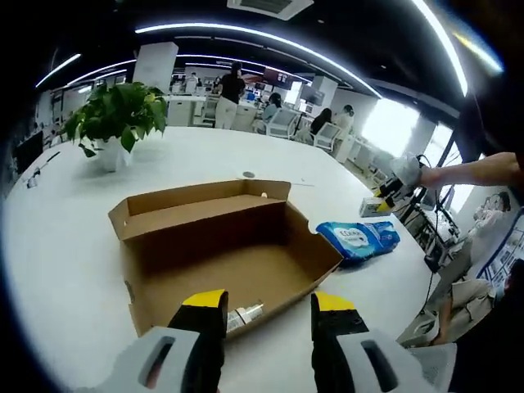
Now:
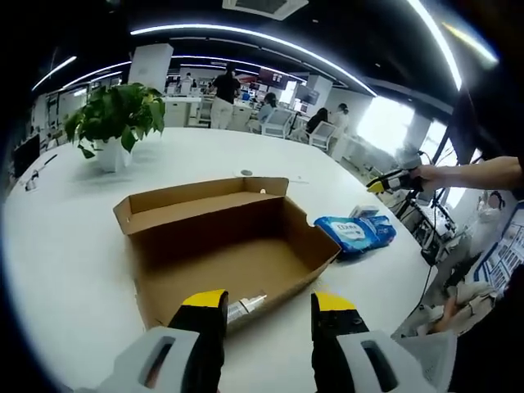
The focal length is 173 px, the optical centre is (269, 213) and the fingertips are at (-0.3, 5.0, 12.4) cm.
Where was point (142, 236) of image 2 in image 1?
[139, 241]
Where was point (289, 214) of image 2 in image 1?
[290, 220]
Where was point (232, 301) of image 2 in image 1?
[229, 310]
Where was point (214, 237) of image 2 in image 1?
[213, 242]
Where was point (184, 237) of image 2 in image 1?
[182, 243]
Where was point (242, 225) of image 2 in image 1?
[242, 231]
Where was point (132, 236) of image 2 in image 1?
[127, 241]
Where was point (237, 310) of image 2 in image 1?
[234, 319]
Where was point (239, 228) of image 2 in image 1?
[239, 234]
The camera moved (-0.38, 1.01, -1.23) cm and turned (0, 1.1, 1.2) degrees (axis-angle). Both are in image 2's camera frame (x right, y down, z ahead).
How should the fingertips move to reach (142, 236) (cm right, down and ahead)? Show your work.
Match in image 1: (139, 241)
Lens distortion: too large to triangulate
Estimated depth ≈ 18.7 cm
Right of the camera ≈ -17.3 cm
Down from the camera ≈ 3.1 cm
From the fingertips = (right, down, depth) - fingertips = (-17.3, 3.1, 18.7) - (-0.3, 5.0, 12.4) = (-17.0, -1.9, 6.3) cm
If I closed now, would that point be between the fingertips? no
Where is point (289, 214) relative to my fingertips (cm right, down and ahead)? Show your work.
Match in image 1: (290, 220)
Lens distortion: small
With the camera's turn undone = (290, 220) rotated by (0, -1.1, -1.2) degrees = (287, 220)
Shift in y = 220 - 214 = 6 px, too small to triangulate
Estimated depth ≈ 33.4 cm
Right of the camera = (x - centre x) * depth / focal length = (289 - 269) * 33.4 / 173 = 3.9 cm
Down from the camera = (y - centre y) * depth / focal length = (214 - 213) * 33.4 / 173 = 0.2 cm
From the fingertips = (right, down, depth) - fingertips = (3.9, 0.2, 33.4) - (-0.3, 5.0, 12.4) = (4.2, -4.8, 21.0) cm
If I closed now, would that point be between the fingertips? no
